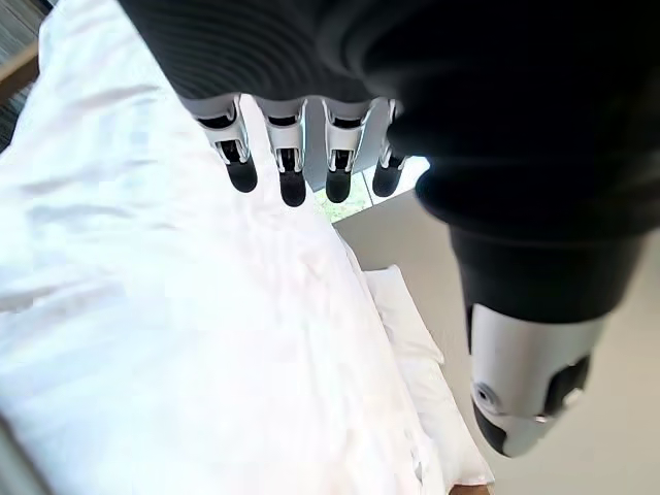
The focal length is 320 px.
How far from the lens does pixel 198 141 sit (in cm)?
34.1

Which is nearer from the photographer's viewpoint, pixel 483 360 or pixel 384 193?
pixel 483 360

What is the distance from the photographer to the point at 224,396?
0.240 meters

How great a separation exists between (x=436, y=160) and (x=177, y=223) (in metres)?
0.283

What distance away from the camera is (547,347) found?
69 mm

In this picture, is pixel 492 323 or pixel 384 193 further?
pixel 384 193

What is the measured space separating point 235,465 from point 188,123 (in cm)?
32.5

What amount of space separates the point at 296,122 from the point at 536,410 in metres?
0.143

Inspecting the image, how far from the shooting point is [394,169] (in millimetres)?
175

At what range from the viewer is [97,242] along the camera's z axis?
25.4 centimetres

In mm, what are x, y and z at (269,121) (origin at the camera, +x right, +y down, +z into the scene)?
(-32, -68, 152)

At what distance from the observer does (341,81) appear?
0.077 metres

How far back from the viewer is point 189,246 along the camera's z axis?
284 mm

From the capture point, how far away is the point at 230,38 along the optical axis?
6.7cm

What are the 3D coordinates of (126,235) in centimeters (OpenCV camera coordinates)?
(-17.2, -2.5, 26.5)

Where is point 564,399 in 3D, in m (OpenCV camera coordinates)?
(0.055, 0.032, 0.078)

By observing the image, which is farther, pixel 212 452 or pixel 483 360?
pixel 212 452

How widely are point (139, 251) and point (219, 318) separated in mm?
83

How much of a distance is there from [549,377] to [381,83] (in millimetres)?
73

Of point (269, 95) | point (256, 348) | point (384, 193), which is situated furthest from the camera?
point (256, 348)

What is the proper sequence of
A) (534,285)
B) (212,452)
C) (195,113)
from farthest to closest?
(212,452)
(195,113)
(534,285)

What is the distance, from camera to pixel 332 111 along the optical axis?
134 mm
